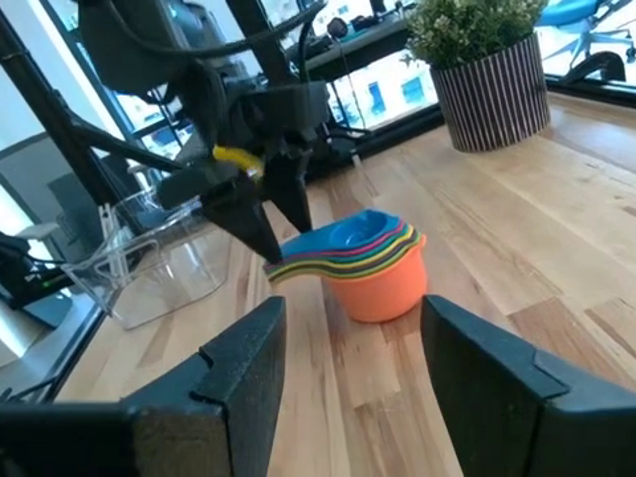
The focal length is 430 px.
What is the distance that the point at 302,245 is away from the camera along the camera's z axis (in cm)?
36.4

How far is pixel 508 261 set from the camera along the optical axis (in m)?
0.360

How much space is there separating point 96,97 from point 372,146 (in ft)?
10.897

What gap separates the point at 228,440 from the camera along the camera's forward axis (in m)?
0.059

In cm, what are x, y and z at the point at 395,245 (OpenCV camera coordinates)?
(6.1, 0.6, 33.9)

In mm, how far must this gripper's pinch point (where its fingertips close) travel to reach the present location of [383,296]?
243

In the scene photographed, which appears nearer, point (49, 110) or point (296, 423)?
point (296, 423)

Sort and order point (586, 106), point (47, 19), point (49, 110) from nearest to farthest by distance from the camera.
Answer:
point (586, 106)
point (49, 110)
point (47, 19)

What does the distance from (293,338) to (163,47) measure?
0.835 feet

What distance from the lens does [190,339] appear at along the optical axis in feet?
1.512

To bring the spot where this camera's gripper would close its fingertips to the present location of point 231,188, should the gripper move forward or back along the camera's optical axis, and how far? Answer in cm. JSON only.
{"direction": "forward", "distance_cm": 19.7}

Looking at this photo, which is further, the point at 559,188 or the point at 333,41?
the point at 333,41

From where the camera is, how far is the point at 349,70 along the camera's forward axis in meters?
1.119

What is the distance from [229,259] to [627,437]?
58.0 centimetres

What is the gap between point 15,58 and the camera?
2.071ft

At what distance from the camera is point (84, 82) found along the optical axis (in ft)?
10.810

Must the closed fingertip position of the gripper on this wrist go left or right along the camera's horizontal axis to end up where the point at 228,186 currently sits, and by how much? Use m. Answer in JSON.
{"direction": "left", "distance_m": 0.074}

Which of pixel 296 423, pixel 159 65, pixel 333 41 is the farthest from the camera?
pixel 333 41

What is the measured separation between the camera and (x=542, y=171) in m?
0.461

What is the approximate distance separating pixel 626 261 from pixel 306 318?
260 mm

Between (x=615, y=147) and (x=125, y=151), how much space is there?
26.89 inches

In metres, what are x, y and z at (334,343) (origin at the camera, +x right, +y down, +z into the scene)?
(0.014, 0.088, 0.360)

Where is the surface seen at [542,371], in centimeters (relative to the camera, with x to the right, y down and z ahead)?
(3.5, 2.1, 6.6)

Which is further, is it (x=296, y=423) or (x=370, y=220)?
(x=370, y=220)

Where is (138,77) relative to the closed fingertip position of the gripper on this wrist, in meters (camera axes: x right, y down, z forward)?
(-0.121, -0.118, 0.154)

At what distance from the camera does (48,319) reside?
2732 mm

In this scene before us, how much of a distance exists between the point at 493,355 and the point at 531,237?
1.123 ft
